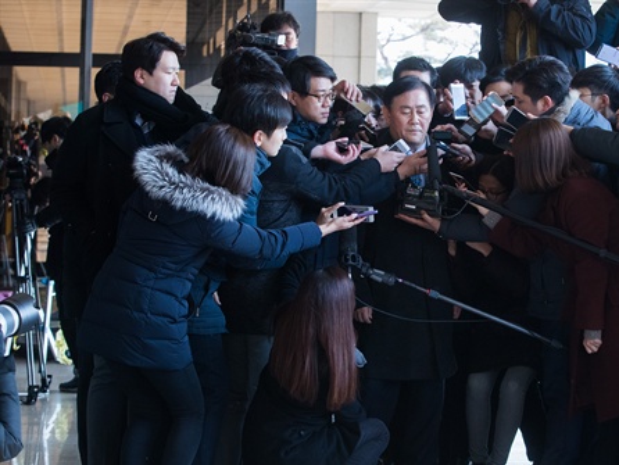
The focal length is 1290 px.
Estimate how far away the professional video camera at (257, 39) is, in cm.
569.1
